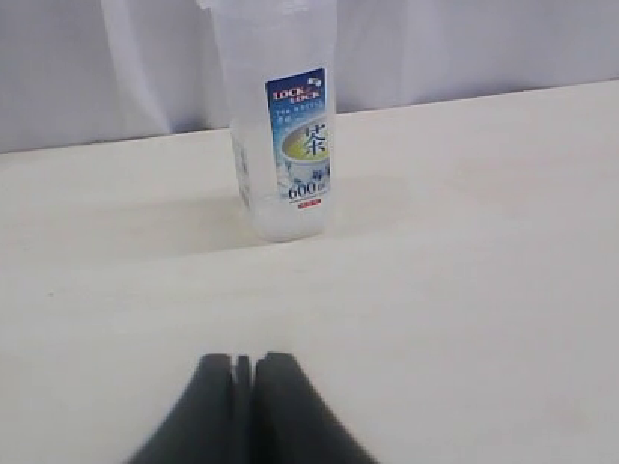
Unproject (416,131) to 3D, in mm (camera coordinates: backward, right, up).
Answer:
(-650, 92, 86)

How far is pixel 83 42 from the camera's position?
61.8 cm

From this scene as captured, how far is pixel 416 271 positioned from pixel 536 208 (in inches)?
4.49

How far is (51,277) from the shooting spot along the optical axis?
0.489 meters

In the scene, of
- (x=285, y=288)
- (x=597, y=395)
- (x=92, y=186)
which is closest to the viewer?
(x=597, y=395)

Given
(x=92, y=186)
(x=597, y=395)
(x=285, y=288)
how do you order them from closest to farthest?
(x=597, y=395) → (x=285, y=288) → (x=92, y=186)

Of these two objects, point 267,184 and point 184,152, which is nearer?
point 267,184

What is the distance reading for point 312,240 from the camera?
0.510m

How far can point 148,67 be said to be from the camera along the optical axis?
2.108 ft

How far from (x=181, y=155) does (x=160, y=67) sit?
8.1 centimetres

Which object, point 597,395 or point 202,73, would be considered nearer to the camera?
point 597,395

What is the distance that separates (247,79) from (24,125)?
0.299 meters

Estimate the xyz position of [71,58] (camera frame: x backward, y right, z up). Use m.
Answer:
(-0.625, -0.203, 0.149)

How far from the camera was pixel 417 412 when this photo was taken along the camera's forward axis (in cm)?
37.0

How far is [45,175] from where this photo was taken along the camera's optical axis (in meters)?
0.622

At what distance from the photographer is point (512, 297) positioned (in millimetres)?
445

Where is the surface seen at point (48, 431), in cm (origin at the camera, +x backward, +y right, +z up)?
(-37.0, -13.3, -10.2)

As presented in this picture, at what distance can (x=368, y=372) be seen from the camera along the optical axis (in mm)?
396

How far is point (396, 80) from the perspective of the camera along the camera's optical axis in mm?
689

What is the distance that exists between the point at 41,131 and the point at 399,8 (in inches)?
13.25

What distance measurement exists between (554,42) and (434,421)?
45.1 centimetres

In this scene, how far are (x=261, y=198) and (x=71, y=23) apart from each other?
250 millimetres
